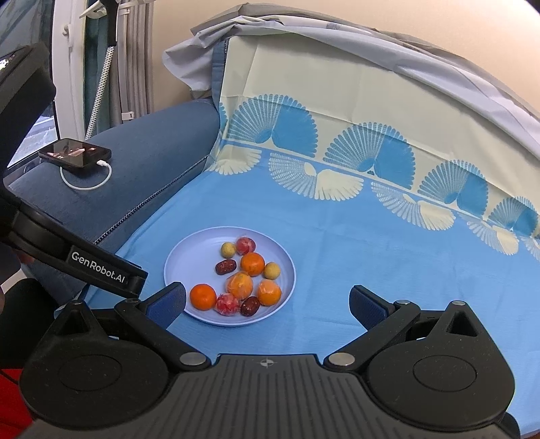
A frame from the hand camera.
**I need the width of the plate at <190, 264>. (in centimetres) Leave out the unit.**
19.6

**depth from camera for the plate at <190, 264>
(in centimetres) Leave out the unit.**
39.1

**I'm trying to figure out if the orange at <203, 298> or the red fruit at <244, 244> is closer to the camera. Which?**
orange

